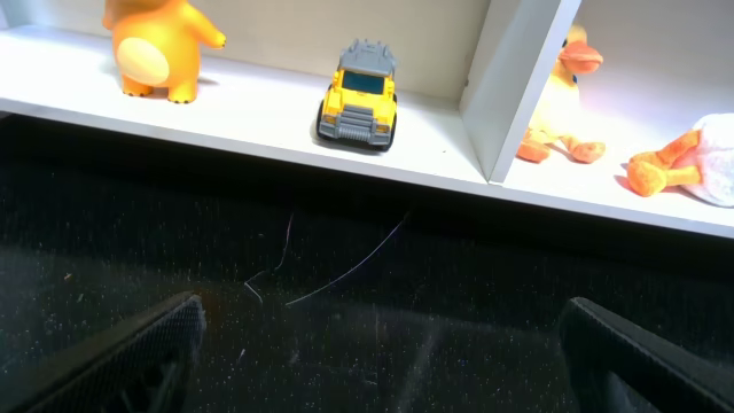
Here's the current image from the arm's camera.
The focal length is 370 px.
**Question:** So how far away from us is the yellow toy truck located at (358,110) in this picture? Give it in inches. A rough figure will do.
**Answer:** 11 inches.

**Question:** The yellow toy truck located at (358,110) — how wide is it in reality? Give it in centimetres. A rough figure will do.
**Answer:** 5 centimetres.

